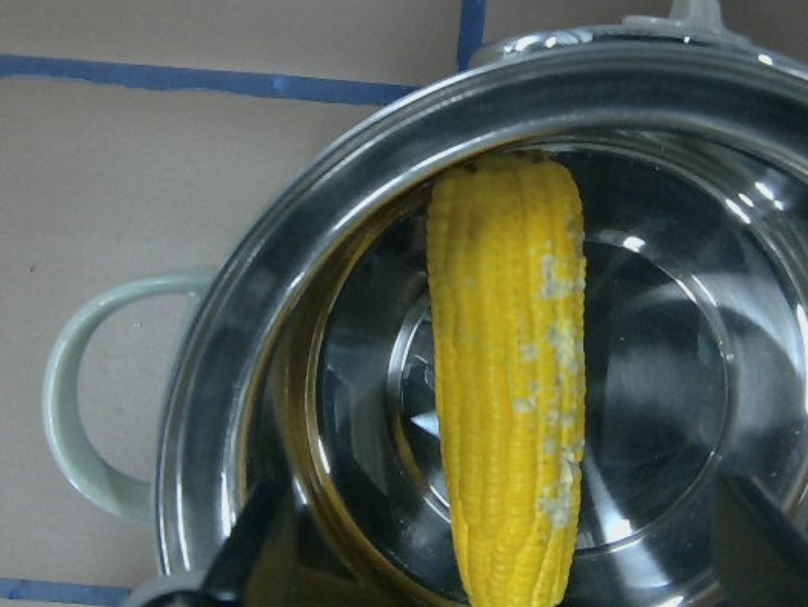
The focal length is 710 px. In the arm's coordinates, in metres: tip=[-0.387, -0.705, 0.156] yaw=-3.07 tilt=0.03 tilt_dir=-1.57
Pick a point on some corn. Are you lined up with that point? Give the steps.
Corn: pixel (505, 213)
Spot straight below the gripper: (484, 410)
Gap right in the image ≈ 0.007 m
Gap up in the image ≈ 0.061 m
Image right, in the arm's axes = (cos(yaw), sin(yaw)) = (cos(-3.07), sin(-3.07)) = (-0.997, -0.072)
Image up, in the arm's axes = (-sin(yaw), cos(yaw)) = (0.072, -0.997)
Move = gap right × image right + gap up × image up = 0.007 × (-0.997, -0.072) + 0.061 × (0.072, -0.997) = (-0.003, -0.061) m
Target = tip + move = (-0.387, -0.705) + (-0.003, -0.061) = (-0.390, -0.766) m
Distance to move = √((-0.003)² + (-0.061)²) = 0.061 m
Lined up (within 0.02 m)? 0.061 ≥ 0.02, so no
